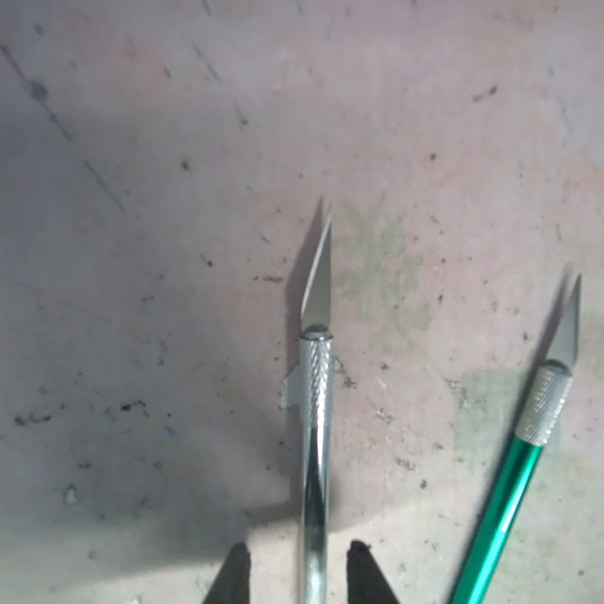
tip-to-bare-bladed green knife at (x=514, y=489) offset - Right 6.1 cm / up 0.7 cm / forward 1.2 cm.
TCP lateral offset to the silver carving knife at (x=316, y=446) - Right 0.4 cm.
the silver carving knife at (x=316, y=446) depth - 9.0 cm.
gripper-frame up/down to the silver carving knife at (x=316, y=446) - Up 2.6 cm.
